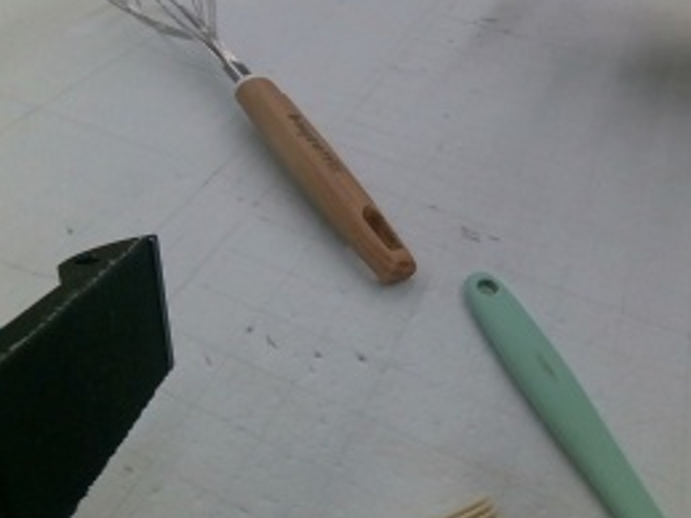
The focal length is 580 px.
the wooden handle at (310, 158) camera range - 23.5 centimetres.
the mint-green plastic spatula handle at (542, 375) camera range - 18.8 centimetres.
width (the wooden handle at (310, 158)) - 1.8 centimetres.
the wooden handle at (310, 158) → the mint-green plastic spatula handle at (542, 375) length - 12.1 centimetres.
